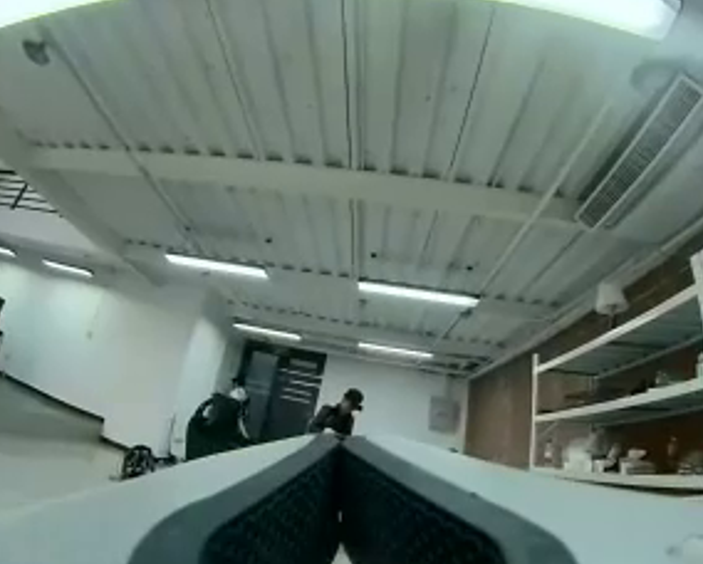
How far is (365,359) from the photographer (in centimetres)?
582.7

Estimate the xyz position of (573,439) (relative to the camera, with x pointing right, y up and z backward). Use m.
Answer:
(1.751, -1.263, -2.645)

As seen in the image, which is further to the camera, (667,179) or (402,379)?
(402,379)

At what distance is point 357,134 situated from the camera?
2.309 metres

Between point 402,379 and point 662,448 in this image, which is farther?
point 402,379

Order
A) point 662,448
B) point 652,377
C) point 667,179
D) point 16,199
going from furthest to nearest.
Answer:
1. point 16,199
2. point 652,377
3. point 662,448
4. point 667,179

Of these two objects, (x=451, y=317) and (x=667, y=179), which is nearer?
(x=667, y=179)

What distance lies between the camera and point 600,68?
4.964 ft

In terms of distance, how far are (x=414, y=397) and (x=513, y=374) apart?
1607mm

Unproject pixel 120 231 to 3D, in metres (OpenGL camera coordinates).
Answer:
(-2.998, 0.627, -4.306)

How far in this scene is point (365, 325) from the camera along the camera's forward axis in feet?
18.566

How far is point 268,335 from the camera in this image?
561.4cm

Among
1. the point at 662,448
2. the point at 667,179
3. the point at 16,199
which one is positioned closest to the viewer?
the point at 667,179

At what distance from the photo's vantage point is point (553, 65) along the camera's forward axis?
5.178 ft

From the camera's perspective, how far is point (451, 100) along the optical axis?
6.306 ft

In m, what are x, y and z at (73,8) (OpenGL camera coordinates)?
(-1.652, 1.608, -1.544)

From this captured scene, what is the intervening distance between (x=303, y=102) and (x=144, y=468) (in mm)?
3864

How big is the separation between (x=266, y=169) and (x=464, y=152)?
4.629ft

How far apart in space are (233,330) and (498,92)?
5109 mm

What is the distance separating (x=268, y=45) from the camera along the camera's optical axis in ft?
5.787

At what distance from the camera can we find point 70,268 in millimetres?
4755

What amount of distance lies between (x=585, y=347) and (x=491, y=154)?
1444mm

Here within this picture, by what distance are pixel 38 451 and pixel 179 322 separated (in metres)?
2.423
